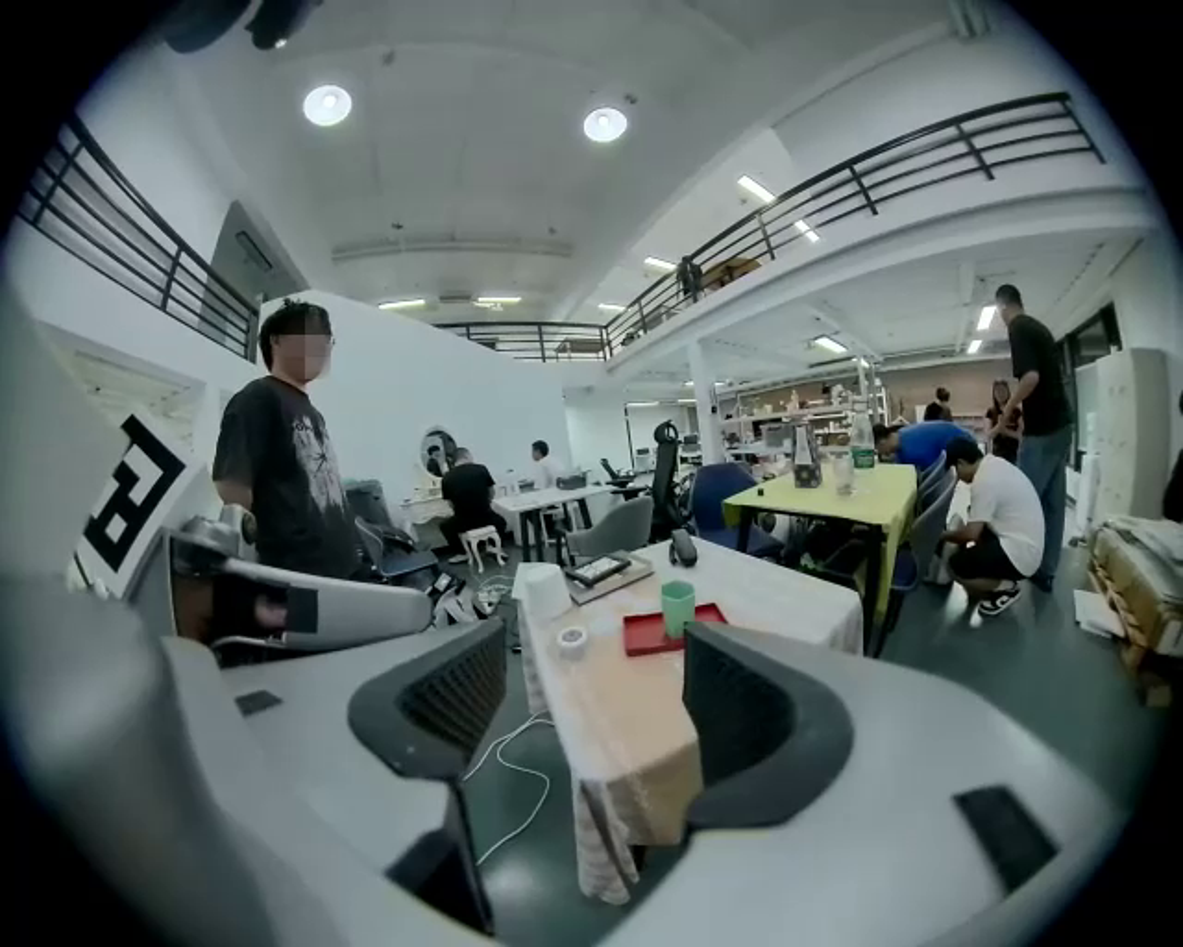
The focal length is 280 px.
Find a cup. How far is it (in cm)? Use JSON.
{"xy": [675, 605], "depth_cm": 43.9}
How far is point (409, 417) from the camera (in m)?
2.605
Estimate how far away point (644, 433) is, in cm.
609.9
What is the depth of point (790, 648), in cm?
5.5
